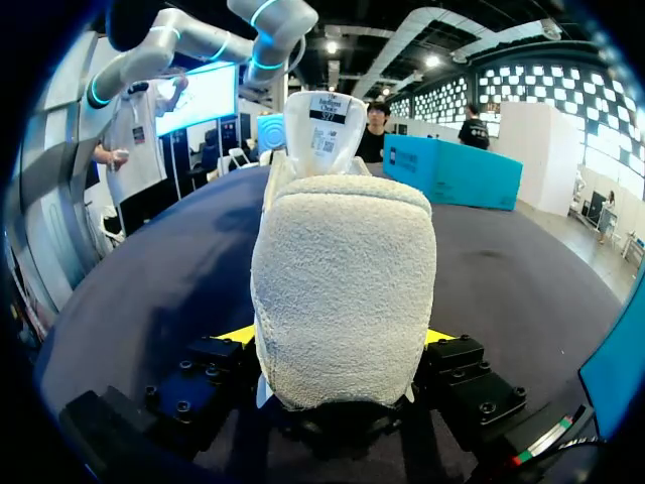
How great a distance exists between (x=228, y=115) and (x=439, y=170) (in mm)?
1931

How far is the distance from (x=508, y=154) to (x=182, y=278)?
6.220 m

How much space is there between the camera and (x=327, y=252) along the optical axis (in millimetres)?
62

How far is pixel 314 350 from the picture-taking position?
6.0cm

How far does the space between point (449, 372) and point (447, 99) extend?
7.484 metres

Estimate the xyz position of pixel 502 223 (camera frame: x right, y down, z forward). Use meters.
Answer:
(0.349, -0.051, 0.345)

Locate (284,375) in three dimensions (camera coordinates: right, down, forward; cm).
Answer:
(-1.8, 4.4, 6.3)

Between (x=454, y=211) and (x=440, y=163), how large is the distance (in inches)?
3.93

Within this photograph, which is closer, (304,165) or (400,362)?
(400,362)

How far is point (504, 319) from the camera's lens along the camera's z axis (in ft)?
0.470

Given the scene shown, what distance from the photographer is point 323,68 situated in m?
4.929

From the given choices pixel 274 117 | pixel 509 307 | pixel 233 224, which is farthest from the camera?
pixel 274 117

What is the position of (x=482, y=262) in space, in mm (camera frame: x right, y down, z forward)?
(186, 19, 224)

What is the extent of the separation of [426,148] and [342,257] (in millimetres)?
435

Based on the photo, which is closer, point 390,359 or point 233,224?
point 390,359

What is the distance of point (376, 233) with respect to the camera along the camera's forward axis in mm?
61

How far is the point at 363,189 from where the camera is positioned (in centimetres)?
6.4

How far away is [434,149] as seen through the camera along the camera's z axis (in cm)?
35.9

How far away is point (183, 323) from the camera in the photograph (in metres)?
0.141

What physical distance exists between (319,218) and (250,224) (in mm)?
286

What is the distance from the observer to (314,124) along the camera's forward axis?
16.1cm

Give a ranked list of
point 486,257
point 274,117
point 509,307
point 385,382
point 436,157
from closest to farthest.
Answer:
point 385,382, point 509,307, point 486,257, point 436,157, point 274,117

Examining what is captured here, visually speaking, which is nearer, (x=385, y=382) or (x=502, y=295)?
(x=385, y=382)
